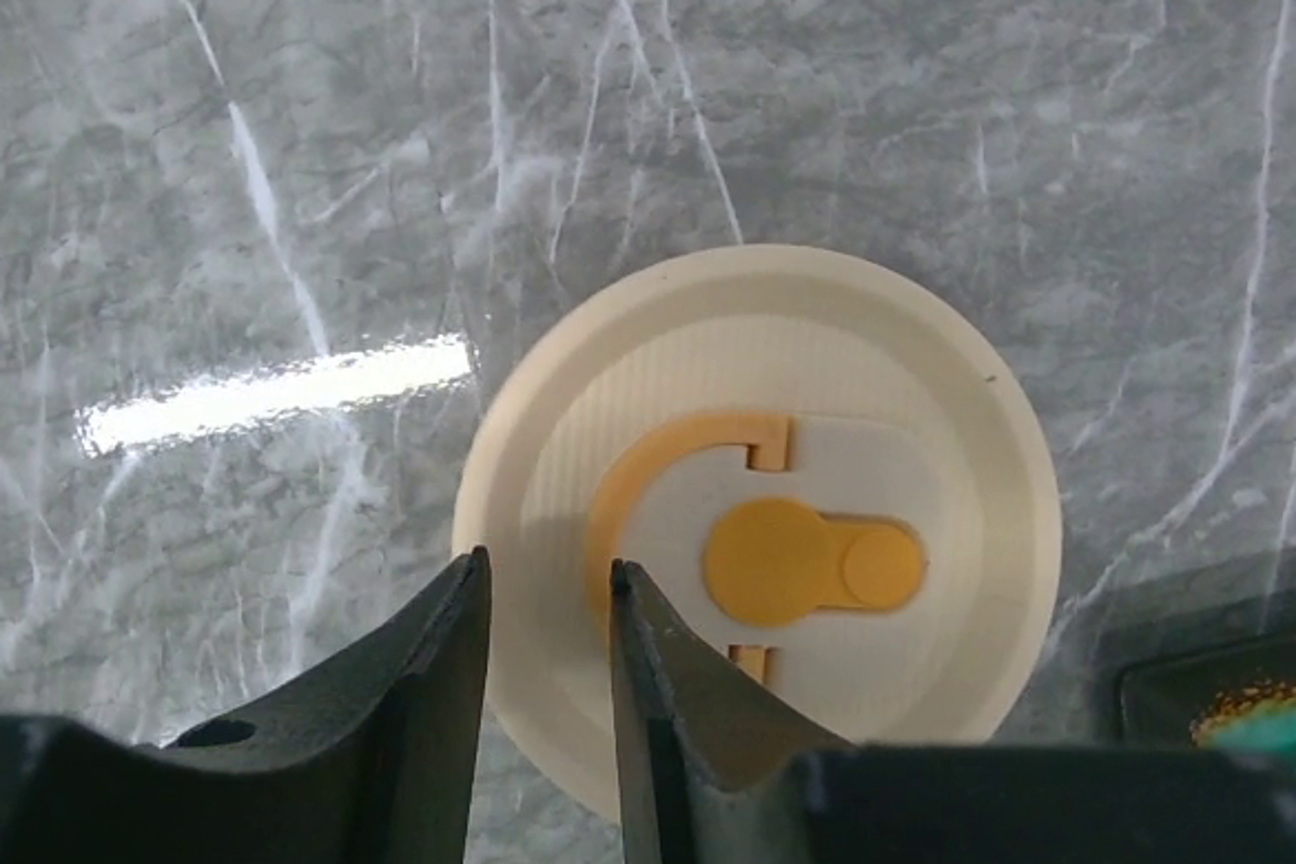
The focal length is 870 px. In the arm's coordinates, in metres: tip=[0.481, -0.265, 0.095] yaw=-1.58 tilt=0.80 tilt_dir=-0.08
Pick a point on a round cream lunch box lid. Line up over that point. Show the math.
Round cream lunch box lid: at (920, 435)
Going straight down, the gripper lands at: (547, 559)
Error right in the picture ≈ 0.069 m
Error up in the picture ≈ 0.025 m
Picture right, in the arm's axes = (cos(yaw), sin(yaw)) = (cos(-1.58), sin(-1.58)) = (-0.009, -1.000)
Picture up, in the arm's axes = (-sin(yaw), cos(yaw)) = (1.000, -0.009)
Move = error right × picture right + error up × picture up = 0.069 × (-0.009, -1.000) + 0.025 × (1.000, -0.009) = (0.024, -0.069) m
Goal = tip + move = (0.481, -0.265) + (0.024, -0.069) = (0.505, -0.334) m
Distance to move = √(0.024² + (-0.069)²) = 0.073 m
Lined up to begin with (within 0.02 m)? 0.073 ≥ 0.02, so no
